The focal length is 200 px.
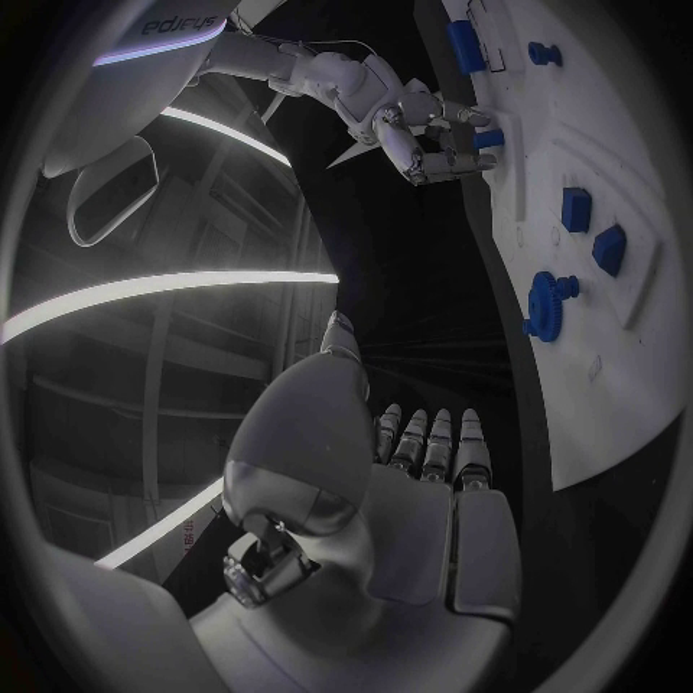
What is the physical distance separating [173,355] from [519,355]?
7.061 ft

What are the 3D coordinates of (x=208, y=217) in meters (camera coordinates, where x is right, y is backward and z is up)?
(-1.667, -1.785, 1.246)

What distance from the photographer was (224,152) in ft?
5.771

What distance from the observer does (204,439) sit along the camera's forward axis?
1960mm

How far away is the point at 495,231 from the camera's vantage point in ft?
0.791

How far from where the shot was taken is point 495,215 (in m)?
0.224

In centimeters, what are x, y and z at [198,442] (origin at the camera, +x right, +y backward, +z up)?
(-184.9, -189.5, -92.7)

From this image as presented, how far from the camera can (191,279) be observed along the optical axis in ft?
3.541

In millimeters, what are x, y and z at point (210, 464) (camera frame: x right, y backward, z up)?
(-1791, -1997, -1197)

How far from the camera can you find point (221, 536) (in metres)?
0.631

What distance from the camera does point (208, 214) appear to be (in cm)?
177.9

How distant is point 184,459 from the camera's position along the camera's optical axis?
1.729 meters

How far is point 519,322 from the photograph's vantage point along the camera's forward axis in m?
0.223

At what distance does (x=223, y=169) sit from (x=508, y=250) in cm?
307.1
